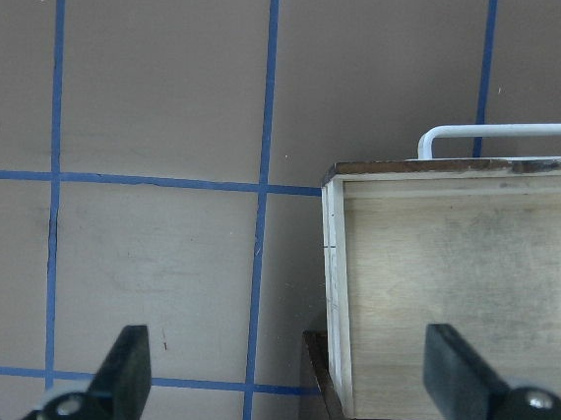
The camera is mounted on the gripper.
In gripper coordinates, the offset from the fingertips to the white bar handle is 21 cm right, 6 cm up and 26 cm forward.
